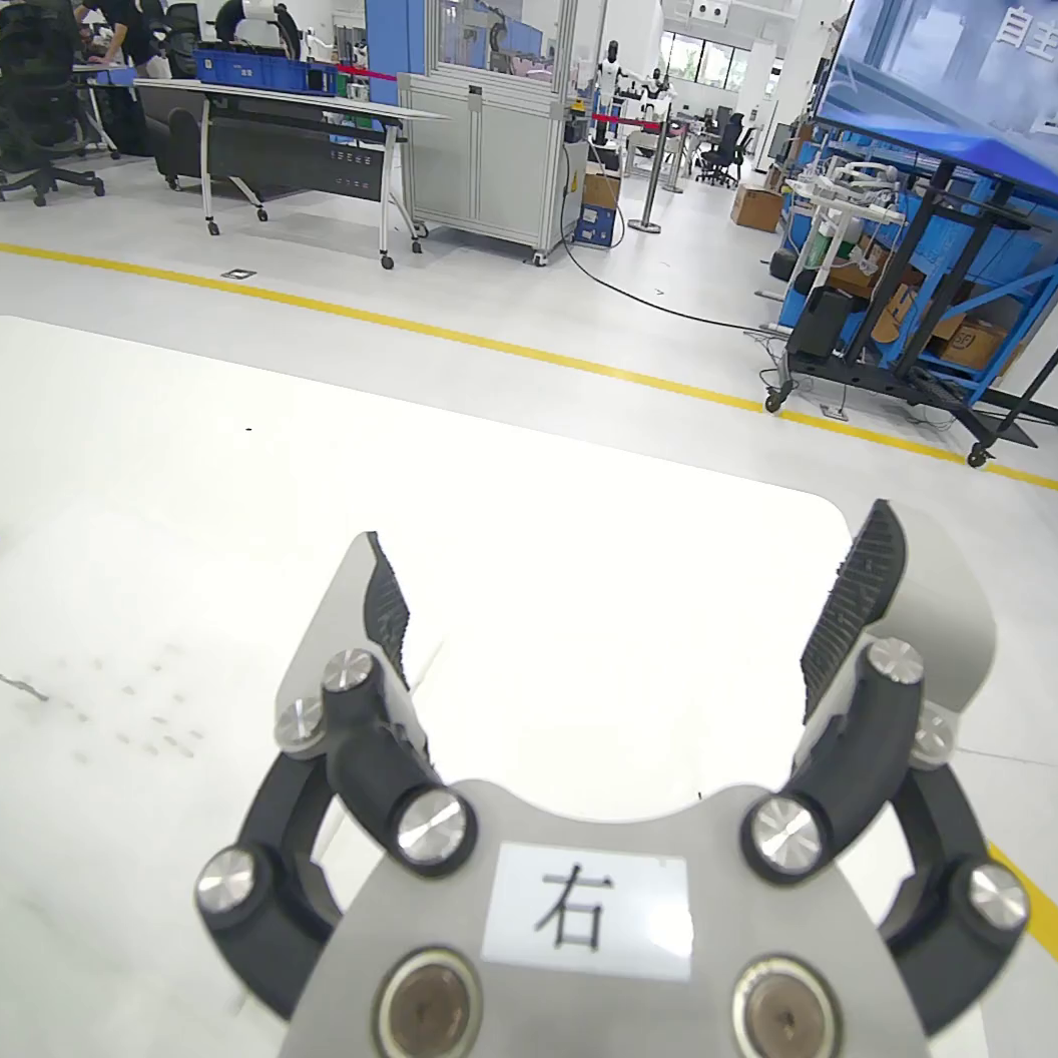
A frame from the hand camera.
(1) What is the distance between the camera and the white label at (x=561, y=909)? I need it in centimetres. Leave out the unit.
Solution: 4.9
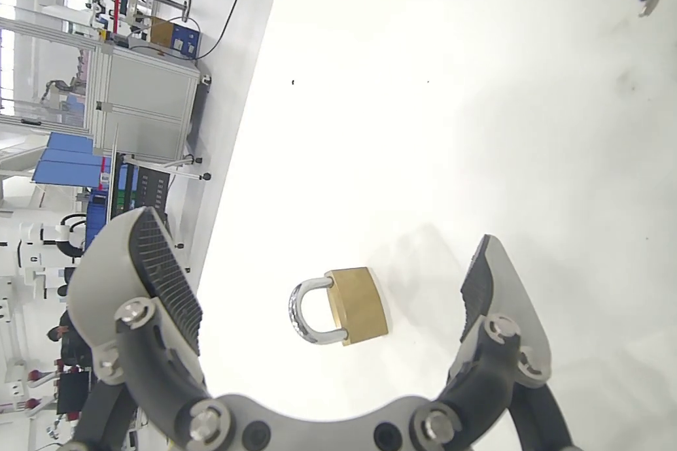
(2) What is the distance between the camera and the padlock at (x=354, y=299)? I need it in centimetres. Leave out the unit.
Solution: 19.0
